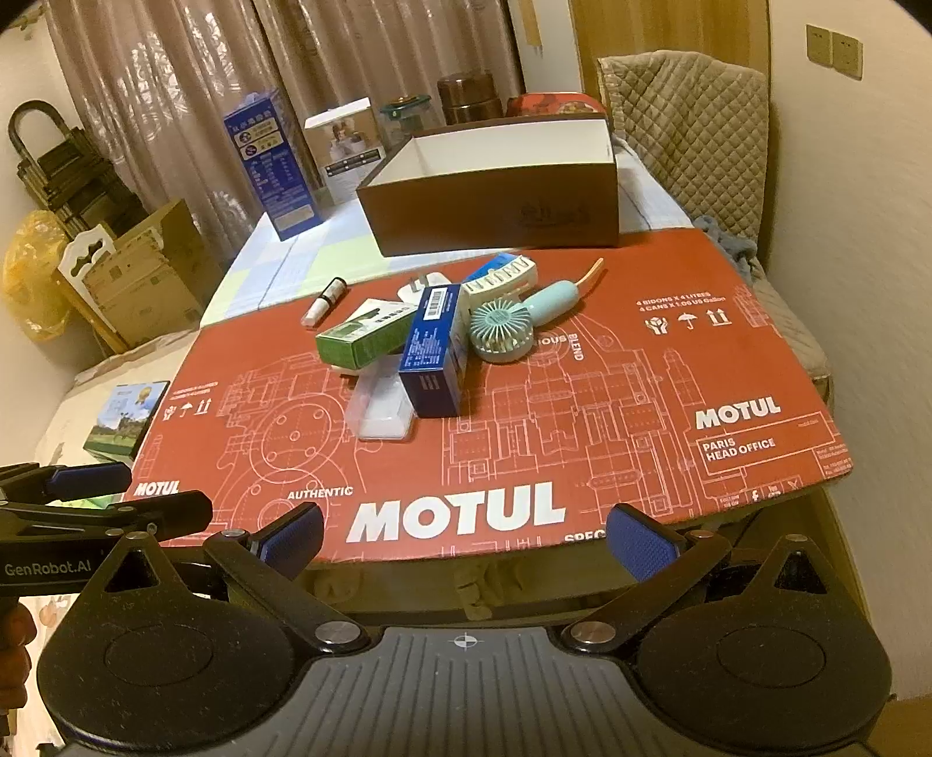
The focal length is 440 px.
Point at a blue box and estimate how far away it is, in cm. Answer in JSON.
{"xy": [431, 369], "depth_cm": 35.0}
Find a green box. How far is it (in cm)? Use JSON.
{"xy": [377, 329], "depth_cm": 40.8}
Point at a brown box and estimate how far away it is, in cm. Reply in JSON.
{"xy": [509, 182], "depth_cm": 47.0}
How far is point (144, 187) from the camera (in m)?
1.455
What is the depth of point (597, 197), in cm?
46.0
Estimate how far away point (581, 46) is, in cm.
63.6
